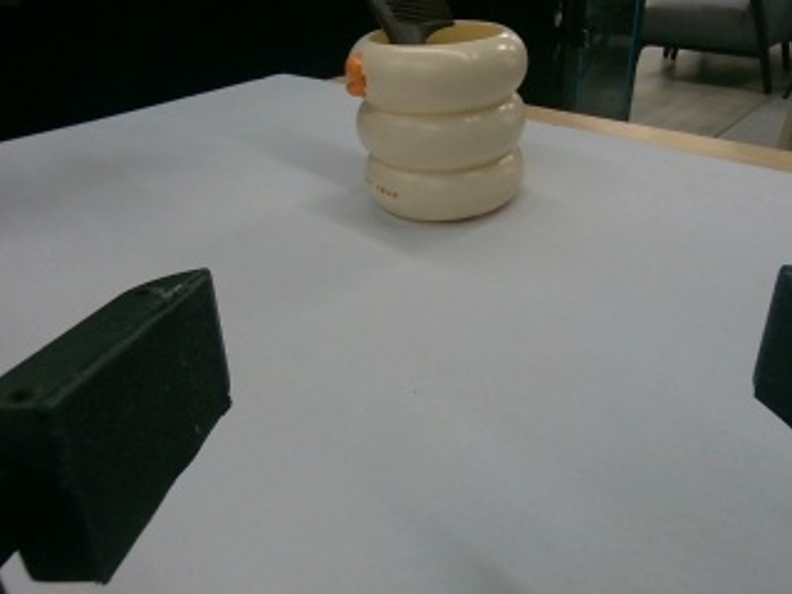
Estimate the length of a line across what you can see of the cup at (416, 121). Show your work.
Real span: about 9.5 cm
Edge pixels: (357, 121), (523, 121)
Span in pixels = 523 - 357 = 166 px
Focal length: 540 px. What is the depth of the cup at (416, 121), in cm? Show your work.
Distance from the camera = focal length * real span / span in pixels = 540 * 9.5 / 166 = 30.9 cm
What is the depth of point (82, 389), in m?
0.056
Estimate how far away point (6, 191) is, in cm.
40.4
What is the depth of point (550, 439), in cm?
18.9
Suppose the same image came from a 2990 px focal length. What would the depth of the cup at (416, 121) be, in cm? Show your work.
Distance from the camera = focal length * real span / span in pixels = 2990 * 9.5 / 166 = 171.1 cm
